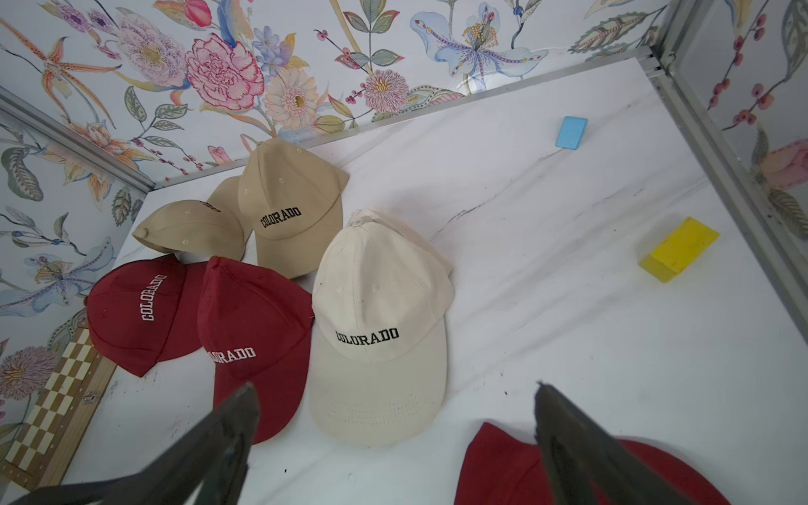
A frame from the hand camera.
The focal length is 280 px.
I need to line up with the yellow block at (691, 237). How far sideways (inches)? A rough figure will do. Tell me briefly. It's 12in right.
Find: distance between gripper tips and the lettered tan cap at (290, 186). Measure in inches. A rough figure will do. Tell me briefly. I estimate 17in.
